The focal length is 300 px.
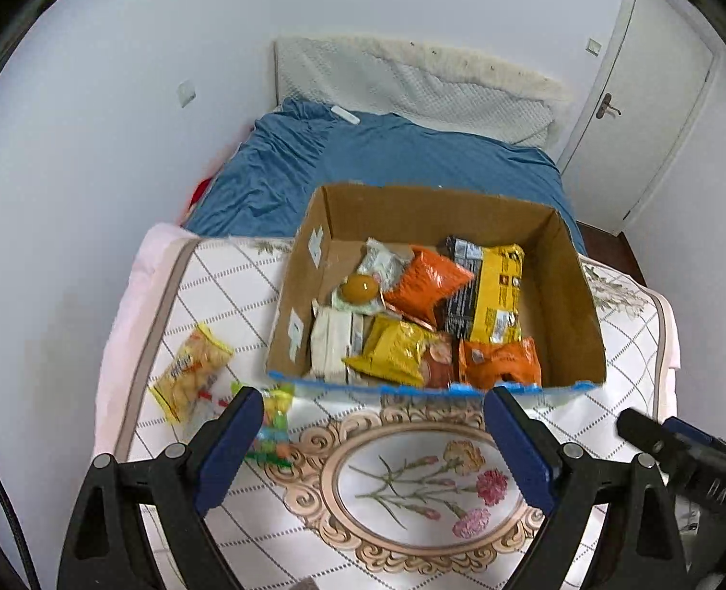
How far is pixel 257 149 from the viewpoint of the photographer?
3.439 ft

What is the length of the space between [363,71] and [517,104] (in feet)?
2.60

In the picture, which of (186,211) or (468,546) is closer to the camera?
(468,546)

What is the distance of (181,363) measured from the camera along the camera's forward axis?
0.29 m

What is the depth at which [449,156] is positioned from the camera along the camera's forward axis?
1.18 metres

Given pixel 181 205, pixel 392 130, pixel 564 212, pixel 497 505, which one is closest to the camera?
pixel 497 505

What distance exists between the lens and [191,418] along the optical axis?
0.28m

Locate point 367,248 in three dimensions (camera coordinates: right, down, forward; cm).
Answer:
(0.6, -6.5, 41.0)

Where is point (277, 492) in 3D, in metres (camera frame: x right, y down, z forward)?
(-0.094, 0.210, 0.256)

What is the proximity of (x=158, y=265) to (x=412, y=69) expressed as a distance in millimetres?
1400

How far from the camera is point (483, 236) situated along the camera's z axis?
0.41m

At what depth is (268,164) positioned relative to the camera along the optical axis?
1044 mm

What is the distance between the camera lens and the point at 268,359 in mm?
249

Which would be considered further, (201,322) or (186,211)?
(186,211)

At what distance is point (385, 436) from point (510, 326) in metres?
0.20

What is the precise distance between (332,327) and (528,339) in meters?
0.24

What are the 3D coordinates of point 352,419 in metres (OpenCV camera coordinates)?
(-0.013, 0.145, 0.325)

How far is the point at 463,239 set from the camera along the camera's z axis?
0.42 m

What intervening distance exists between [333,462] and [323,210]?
319 mm

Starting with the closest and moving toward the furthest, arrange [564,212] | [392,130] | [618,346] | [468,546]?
[468,546] → [618,346] → [564,212] → [392,130]

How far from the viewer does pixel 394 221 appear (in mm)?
407

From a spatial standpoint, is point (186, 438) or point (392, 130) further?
point (392, 130)

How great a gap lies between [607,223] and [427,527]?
2.49 meters
